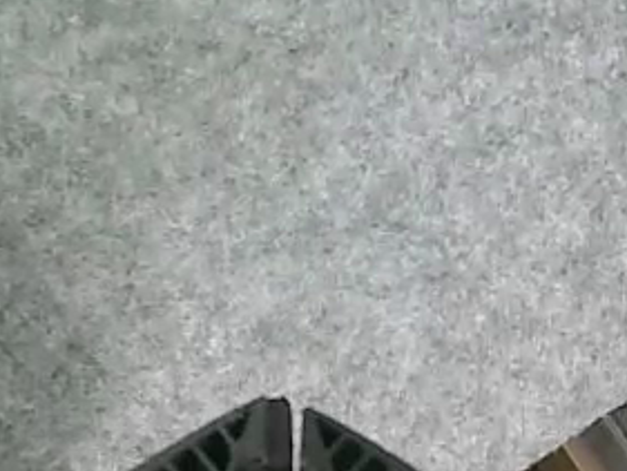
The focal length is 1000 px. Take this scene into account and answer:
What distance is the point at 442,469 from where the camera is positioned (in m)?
0.263

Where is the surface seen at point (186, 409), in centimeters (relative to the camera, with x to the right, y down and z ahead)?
(-3.2, 4.4, 25.3)

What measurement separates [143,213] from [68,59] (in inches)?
1.52

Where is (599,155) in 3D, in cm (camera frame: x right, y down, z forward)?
(7.0, -2.0, 24.3)

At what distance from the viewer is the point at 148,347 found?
24.8 centimetres

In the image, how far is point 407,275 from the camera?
248 millimetres

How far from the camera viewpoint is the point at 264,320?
24.8cm

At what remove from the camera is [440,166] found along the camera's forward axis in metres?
0.241

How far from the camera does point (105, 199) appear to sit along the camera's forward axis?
0.238 metres

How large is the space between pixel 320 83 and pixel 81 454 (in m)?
0.110

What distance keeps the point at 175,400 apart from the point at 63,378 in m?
0.028

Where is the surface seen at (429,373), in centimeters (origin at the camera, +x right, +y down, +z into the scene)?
(3.0, 3.6, 25.6)

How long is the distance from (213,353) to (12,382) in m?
0.049

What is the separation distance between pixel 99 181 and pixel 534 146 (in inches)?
4.08

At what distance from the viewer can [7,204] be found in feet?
0.778

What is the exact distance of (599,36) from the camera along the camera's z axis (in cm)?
23.5

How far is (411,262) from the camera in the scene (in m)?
0.247

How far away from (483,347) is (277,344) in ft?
0.173
